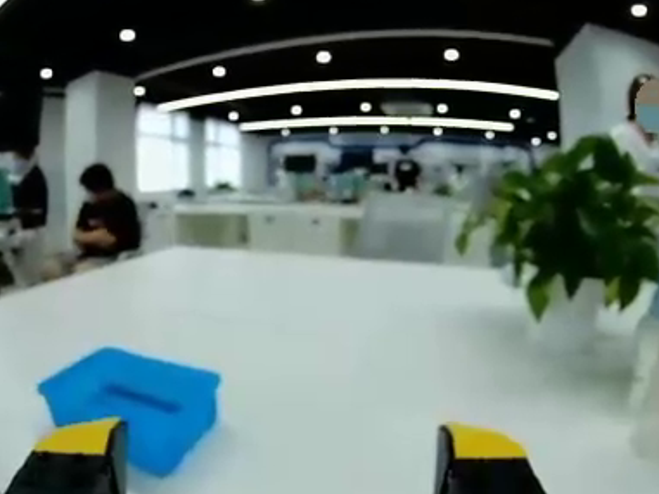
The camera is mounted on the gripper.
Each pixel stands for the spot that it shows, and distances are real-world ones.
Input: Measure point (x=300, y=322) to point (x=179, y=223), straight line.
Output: Just about 270.6 cm.
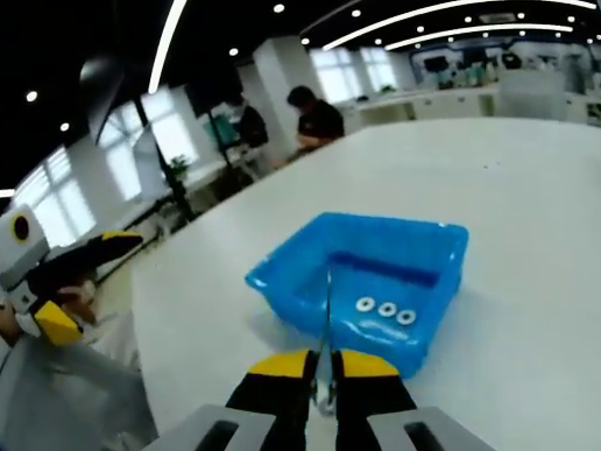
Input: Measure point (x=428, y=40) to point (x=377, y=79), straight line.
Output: Just about 161.4 cm.
